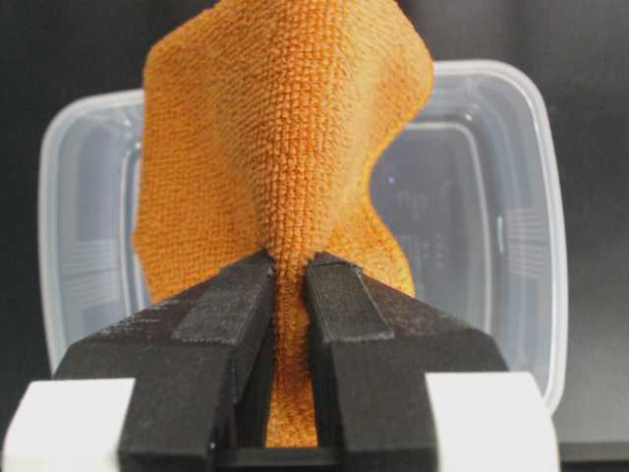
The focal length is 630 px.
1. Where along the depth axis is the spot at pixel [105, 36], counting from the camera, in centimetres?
32.0 centimetres
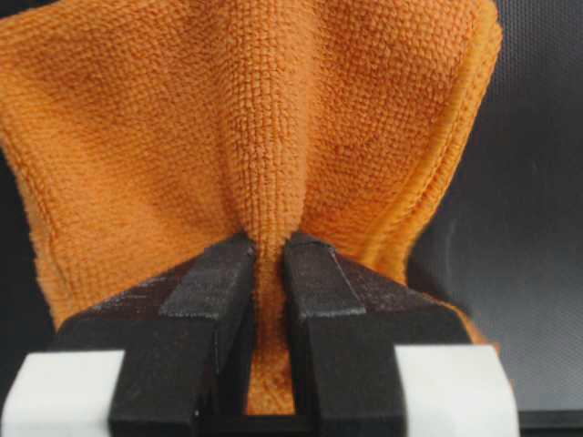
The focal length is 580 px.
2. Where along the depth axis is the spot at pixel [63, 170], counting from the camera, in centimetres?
15.4 centimetres
